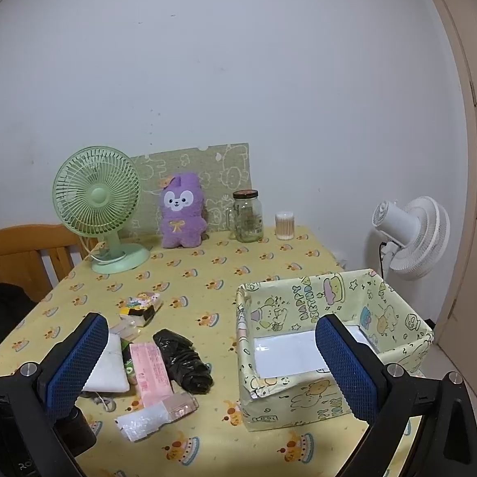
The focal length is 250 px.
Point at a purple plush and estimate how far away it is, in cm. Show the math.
Location: (182, 198)
Endpoints: (182, 173), (184, 247)
Size in the image = √((184 - 182)² + (247 - 173)²) = 74 px
Real size ≈ 22.3 cm
Depth = focal length · real size / size in the image = 250 · 22.3 / 74 = 75.3 cm
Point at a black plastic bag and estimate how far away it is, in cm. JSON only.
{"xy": [184, 367], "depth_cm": 27.2}
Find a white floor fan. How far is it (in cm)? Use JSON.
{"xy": [418, 229], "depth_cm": 58.6}
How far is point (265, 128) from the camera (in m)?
0.70
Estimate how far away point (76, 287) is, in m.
0.56
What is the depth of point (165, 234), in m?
0.72
